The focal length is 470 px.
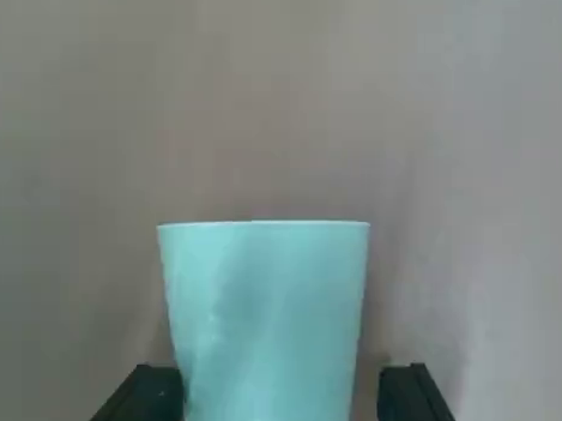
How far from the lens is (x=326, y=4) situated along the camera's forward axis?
0.231 meters

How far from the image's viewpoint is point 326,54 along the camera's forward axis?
0.741 ft

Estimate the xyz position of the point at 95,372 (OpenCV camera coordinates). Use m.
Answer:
(-0.083, 0.073, 0.209)

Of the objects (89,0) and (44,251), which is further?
(89,0)

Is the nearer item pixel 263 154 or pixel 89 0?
pixel 263 154

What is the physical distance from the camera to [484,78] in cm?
21.2

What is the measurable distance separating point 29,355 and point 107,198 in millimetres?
80

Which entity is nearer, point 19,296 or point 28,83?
point 19,296

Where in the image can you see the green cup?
(265,344)

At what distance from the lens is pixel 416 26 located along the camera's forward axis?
0.222 meters

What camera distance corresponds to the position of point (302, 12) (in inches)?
9.15

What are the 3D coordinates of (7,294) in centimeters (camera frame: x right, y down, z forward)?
(-12.8, 4.0, 22.3)

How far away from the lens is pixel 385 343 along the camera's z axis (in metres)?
0.194

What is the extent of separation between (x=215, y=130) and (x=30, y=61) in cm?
10.6

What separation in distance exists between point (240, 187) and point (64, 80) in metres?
0.109

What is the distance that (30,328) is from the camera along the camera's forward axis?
8.59 inches

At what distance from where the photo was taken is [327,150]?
0.707ft

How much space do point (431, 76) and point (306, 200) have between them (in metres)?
0.084
